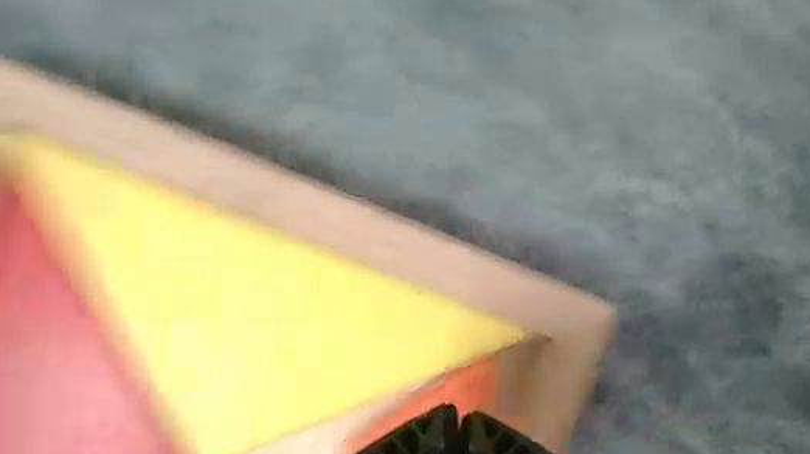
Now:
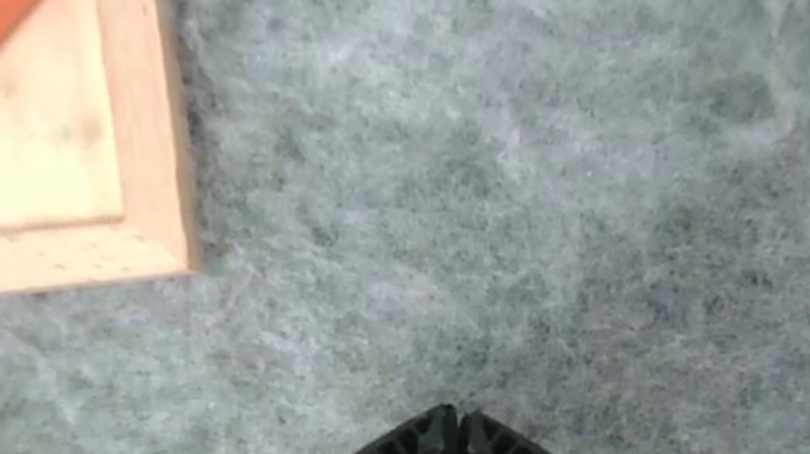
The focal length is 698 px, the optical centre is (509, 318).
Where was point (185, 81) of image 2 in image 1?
out of view
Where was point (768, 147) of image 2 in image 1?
out of view
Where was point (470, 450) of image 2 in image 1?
on the gripper
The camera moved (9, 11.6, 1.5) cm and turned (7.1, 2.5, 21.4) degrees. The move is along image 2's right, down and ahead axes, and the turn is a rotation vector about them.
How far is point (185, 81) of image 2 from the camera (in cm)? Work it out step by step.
In image 1: out of view, so can't triangulate
Estimated depth ≈ 13.1 cm
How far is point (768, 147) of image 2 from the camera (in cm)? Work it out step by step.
In image 1: out of view, so can't triangulate
Estimated depth ≈ 14.3 cm
